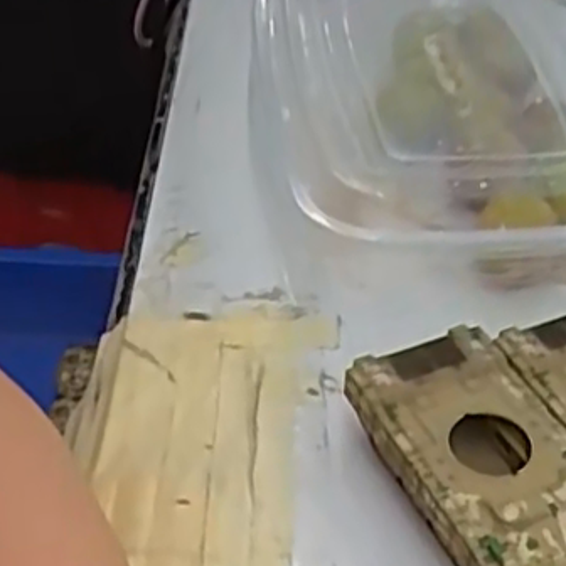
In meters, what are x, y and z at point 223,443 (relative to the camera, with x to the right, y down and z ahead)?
(-0.019, 0.051, 0.310)

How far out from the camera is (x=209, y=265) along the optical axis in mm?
382

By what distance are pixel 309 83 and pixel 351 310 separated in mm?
144

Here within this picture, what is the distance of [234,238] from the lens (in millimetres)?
394

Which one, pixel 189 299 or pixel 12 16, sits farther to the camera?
pixel 12 16

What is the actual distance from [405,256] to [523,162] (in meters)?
0.056

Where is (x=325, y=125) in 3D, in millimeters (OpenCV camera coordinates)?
(18, -62, 397)

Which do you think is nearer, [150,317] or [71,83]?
[150,317]

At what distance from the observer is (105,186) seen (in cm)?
95.9

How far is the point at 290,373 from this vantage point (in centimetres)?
33.5

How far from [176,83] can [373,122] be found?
0.132 metres

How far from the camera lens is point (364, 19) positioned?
0.475 metres

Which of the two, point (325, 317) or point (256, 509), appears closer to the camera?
point (256, 509)

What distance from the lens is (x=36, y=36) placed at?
0.936 metres

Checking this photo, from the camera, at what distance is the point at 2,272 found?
0.727m

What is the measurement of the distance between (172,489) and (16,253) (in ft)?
1.543

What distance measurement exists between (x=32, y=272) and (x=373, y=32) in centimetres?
35.4

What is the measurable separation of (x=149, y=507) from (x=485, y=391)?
10.8 centimetres

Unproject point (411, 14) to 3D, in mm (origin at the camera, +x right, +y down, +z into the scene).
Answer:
(61, -126, 469)

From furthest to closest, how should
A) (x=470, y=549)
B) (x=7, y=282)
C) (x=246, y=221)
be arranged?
1. (x=7, y=282)
2. (x=246, y=221)
3. (x=470, y=549)

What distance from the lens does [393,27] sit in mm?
475

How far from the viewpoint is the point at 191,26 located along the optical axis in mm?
528

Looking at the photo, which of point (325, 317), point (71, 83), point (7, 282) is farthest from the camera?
point (71, 83)
